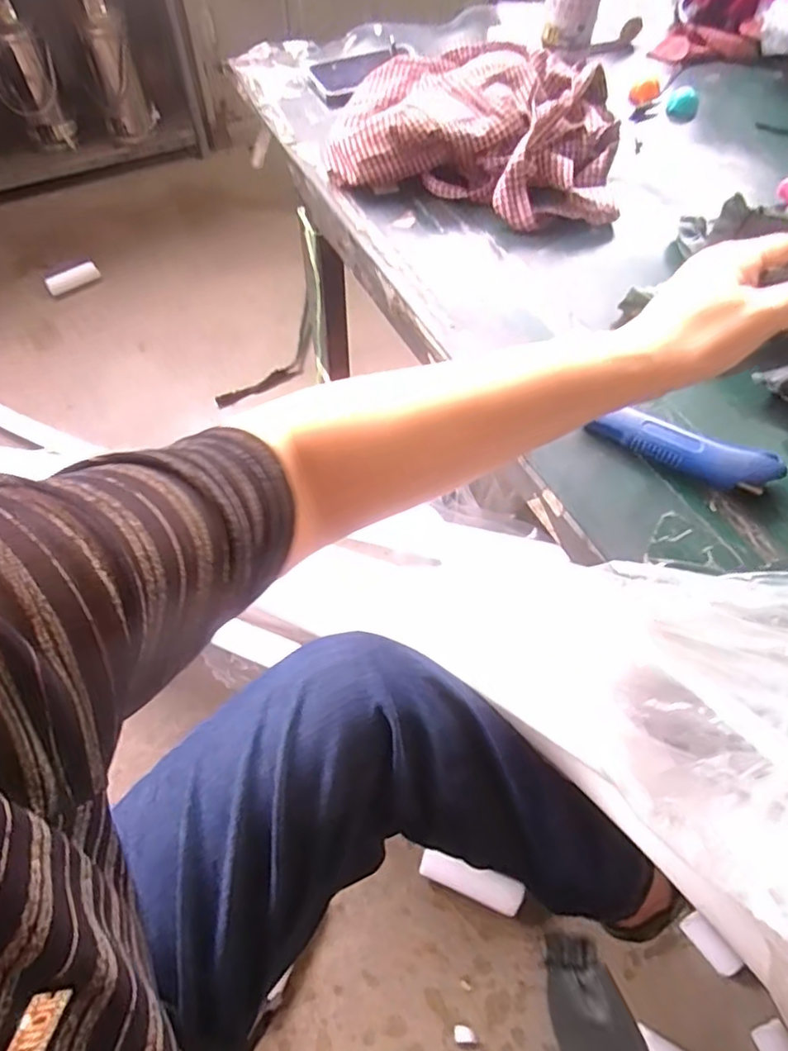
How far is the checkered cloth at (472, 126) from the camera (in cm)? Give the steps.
Opposite edges: (326, 142), (619, 212)
True size ~ 32.4 cm
Size in the image = sqrt((619 - 326)**2 + (212 - 142)**2) = 301 px
Focal length ~ 600 px
Depth = focal length * true size / size in the image = 600 * 32.4 / 301 = 64.6 cm
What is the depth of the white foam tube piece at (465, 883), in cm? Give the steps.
Opposite edges: (421, 859), (523, 903)
True size ~ 16.7 cm
Size in the image = sqrt((523 - 421)**2 + (903 - 859)**2) = 111 px
Depth = focal length * true size / size in the image = 600 * 16.7 / 111 = 90.3 cm
